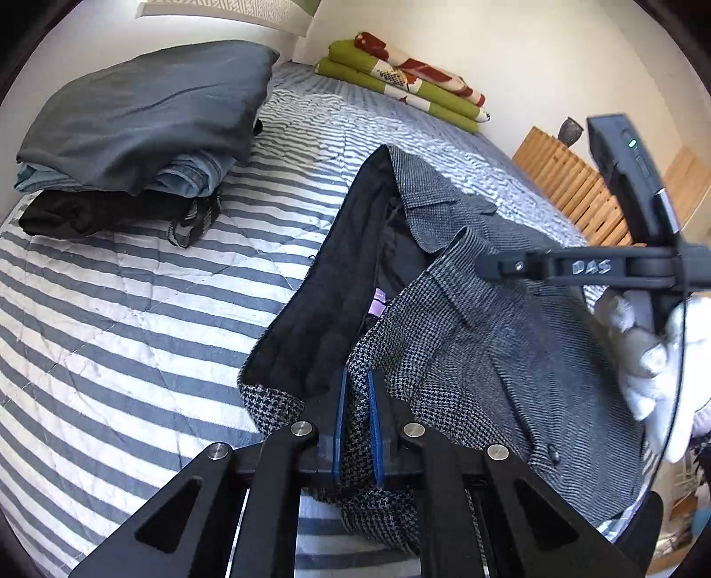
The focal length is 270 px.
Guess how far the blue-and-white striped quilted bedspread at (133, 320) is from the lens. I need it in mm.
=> It's 148 mm away.
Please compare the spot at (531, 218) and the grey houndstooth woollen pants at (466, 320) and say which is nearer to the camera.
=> the grey houndstooth woollen pants at (466, 320)
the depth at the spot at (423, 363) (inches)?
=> It's roughly 5.4 in from the lens.
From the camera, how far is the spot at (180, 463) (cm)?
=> 11.0 cm.
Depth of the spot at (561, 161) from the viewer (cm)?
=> Roughly 103.7 cm from the viewpoint.
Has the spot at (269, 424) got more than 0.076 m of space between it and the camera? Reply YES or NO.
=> YES
